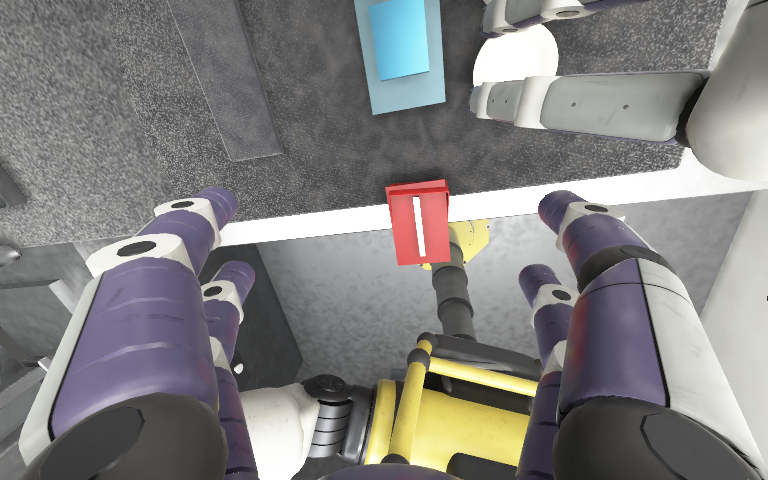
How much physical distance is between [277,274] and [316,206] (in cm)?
144.8

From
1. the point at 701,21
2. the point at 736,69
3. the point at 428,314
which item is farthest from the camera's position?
the point at 428,314

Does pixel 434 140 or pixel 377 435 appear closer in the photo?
pixel 377 435

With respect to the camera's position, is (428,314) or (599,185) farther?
(428,314)

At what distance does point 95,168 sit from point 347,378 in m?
2.276

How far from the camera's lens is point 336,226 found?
30.96 inches

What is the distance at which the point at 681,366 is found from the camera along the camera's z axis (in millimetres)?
56

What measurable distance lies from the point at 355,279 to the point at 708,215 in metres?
2.077

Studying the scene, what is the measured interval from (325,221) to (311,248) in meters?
1.145

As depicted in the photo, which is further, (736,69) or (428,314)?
(428,314)

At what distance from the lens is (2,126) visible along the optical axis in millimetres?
743

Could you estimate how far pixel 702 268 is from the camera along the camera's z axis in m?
1.617

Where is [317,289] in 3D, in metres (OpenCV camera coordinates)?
(-0.498, 0.371, 2.029)

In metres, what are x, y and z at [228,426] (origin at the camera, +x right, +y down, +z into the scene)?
(-0.060, 0.072, 0.104)

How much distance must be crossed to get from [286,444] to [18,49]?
108.4 cm

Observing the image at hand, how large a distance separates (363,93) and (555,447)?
66.7 centimetres

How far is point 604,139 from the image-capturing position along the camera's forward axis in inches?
23.27

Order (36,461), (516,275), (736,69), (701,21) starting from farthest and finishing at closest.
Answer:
(516,275) > (701,21) > (736,69) > (36,461)

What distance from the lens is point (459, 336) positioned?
827mm

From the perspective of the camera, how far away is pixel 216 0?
55.0 centimetres

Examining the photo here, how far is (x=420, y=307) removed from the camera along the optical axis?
1.993 m

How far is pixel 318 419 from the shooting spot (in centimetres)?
52.3

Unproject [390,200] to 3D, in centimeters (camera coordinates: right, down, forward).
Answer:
(1.6, -9.5, 65.1)
